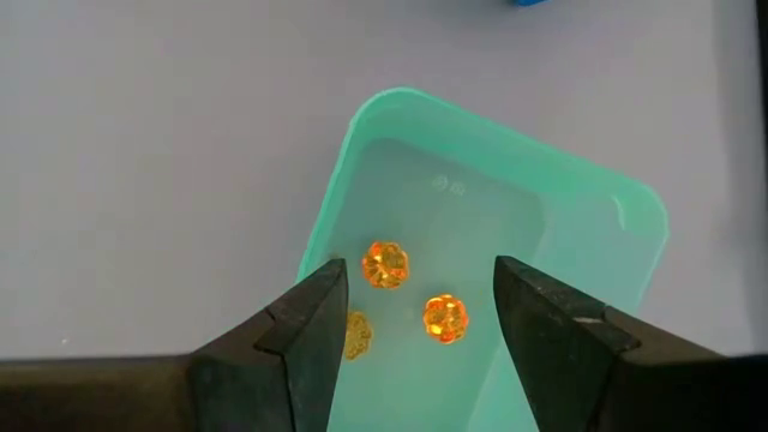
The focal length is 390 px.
What's the sideways correction so the jaws line up with the teal container near (449,186)? Use a full sentence.
Answer:
Taken left-right from the claw, the teal container near (449,186) is located 2.3 cm right.
How far away along the pointing direction is the teal container near (449,186) from the gripper fingertips? Use a full sentence.
Answer:
Depth-wise, along the approach, the teal container near (449,186) lies in front of the fingers by 9.7 cm.
